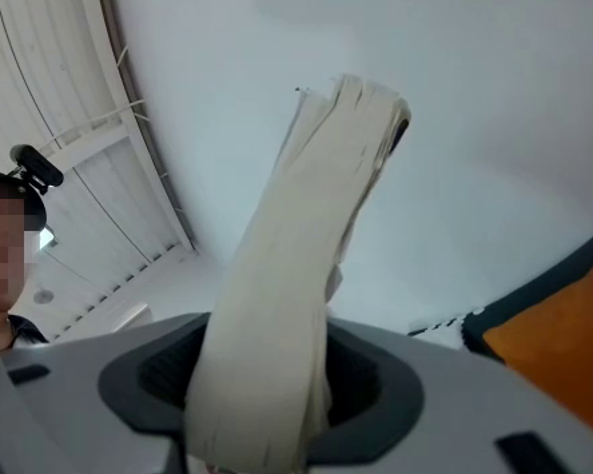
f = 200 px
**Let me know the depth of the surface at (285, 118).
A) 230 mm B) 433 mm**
A

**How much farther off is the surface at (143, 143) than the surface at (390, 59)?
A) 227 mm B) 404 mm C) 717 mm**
A

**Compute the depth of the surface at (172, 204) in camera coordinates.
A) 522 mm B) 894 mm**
A

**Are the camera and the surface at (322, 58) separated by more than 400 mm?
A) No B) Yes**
A

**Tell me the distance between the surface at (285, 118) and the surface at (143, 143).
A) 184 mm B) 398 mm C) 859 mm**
B

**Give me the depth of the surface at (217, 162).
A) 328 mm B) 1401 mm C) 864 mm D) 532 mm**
A

